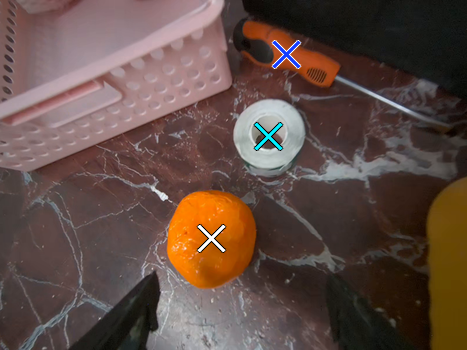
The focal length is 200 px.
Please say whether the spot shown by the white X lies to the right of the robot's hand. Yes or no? No
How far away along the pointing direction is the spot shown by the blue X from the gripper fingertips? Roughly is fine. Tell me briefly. Close to 5 inches.
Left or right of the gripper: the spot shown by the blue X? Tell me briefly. The spot shown by the blue X? right.
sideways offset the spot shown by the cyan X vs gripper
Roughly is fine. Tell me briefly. Probably 1 inch to the right.
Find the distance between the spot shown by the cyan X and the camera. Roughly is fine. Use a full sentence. The camera is 7 inches from the spot shown by the cyan X.
